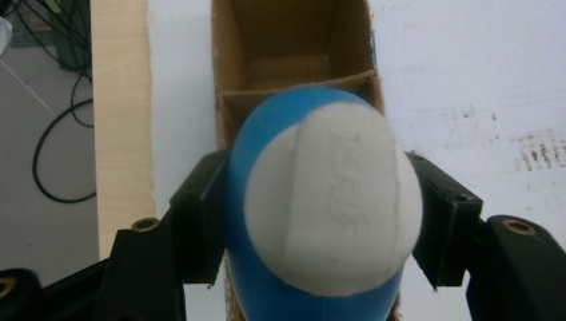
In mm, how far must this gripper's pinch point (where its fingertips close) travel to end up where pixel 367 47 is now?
111

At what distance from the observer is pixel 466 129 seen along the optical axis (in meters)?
0.330

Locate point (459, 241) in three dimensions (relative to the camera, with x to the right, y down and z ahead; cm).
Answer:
(4.7, 2.1, 7.6)

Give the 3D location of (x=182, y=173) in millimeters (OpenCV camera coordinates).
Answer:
(-121, 15, 345)

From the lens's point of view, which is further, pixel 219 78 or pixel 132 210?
pixel 132 210

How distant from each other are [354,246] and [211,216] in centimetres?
3.8

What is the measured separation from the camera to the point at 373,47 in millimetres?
172

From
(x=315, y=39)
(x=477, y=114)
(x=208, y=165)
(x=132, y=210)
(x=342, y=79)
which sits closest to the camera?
(x=208, y=165)

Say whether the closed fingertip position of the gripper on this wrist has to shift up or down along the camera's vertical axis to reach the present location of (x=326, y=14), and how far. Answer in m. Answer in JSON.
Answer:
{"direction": "up", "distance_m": 0.143}

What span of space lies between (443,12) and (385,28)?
2.89 inches

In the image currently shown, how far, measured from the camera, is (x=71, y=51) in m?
1.061

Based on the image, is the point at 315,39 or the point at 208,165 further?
the point at 315,39

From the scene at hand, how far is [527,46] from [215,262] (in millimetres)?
431

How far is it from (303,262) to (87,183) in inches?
48.67

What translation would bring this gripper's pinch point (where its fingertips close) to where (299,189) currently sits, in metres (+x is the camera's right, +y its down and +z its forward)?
(-0.006, -0.001, -0.051)

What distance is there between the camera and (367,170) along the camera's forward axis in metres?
0.063

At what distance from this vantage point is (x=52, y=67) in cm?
111.1

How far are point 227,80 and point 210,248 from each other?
15.5cm

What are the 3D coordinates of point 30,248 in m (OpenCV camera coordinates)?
(-0.921, 0.317, 1.046)

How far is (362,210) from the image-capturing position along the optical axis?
61 mm

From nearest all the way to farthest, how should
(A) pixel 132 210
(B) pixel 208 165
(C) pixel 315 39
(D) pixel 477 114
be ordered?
(B) pixel 208 165 < (C) pixel 315 39 < (D) pixel 477 114 < (A) pixel 132 210

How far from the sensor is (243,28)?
0.903ft

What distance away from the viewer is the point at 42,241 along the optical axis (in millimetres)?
1045

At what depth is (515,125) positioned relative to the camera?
328 millimetres

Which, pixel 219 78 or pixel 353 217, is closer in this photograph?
pixel 353 217

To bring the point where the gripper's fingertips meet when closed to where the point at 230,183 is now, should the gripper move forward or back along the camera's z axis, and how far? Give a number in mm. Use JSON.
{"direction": "back", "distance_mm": 26}

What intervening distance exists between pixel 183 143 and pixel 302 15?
19.7 cm
